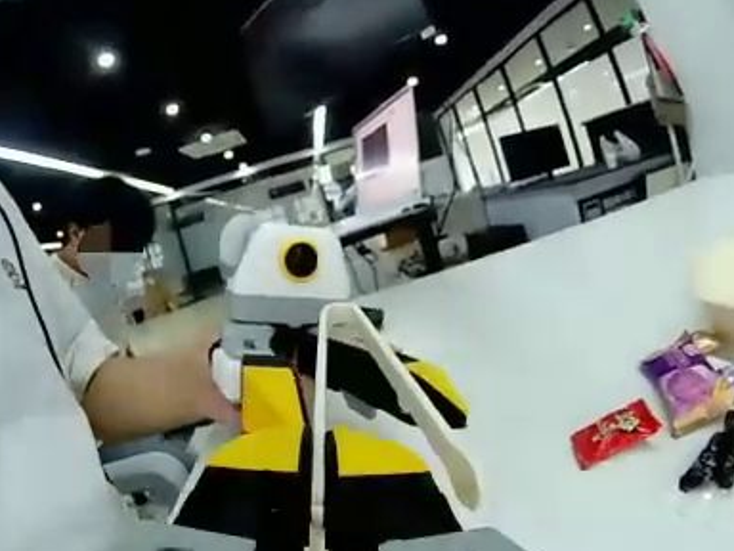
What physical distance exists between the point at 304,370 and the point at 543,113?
462.1 centimetres

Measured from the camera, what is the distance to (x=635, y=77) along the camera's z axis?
8.652ft

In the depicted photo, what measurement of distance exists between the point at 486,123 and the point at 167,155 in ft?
13.31

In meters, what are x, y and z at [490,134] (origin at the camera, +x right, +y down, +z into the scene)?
(1.652, -1.787, 4.905)

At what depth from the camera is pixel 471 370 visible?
31.8cm

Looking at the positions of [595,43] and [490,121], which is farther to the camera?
[490,121]

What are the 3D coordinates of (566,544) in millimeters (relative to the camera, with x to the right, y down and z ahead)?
(84, 108, 122)

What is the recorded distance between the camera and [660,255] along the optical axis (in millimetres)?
412

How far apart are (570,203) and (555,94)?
8.020 feet

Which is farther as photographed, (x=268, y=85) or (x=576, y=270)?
(x=268, y=85)

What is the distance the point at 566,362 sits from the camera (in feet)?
0.90

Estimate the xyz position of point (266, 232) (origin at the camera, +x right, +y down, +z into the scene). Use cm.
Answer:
(-6.3, -2.7, 24.8)

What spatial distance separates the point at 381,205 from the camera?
0.92 m

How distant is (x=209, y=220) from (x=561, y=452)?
182.17 inches

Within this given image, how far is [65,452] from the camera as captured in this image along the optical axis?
0.20 m

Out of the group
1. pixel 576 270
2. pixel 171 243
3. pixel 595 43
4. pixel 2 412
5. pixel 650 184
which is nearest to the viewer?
pixel 2 412

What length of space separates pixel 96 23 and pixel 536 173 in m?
3.31

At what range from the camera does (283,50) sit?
0.90 m

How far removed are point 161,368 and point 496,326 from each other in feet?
1.04

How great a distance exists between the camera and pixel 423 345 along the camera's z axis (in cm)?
40.4

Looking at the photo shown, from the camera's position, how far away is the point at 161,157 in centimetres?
438.5

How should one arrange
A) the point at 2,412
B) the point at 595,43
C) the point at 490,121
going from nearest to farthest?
the point at 2,412 → the point at 595,43 → the point at 490,121

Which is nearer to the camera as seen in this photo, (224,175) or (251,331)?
(251,331)
